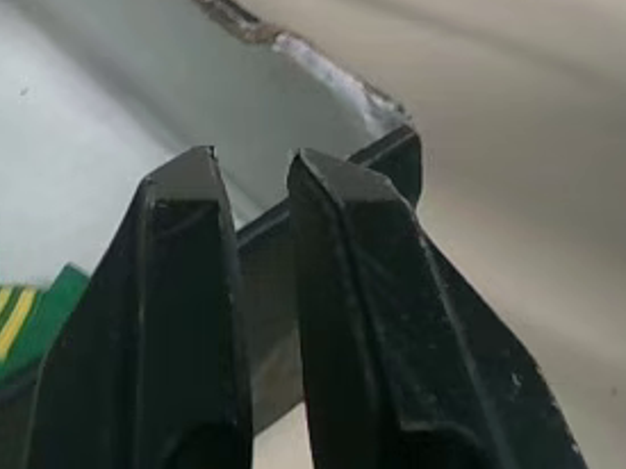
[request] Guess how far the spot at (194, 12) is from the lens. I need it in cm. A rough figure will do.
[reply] Maybe 20cm.
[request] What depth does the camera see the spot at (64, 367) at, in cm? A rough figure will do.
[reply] It's about 7cm away.
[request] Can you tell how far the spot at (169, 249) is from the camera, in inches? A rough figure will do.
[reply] The spot at (169, 249) sits about 3in away.
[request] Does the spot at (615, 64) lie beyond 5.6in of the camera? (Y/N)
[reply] Y.
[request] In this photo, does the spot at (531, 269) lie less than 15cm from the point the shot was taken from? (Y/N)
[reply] N.
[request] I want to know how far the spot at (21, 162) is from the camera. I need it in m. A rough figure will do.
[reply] About 0.23m.
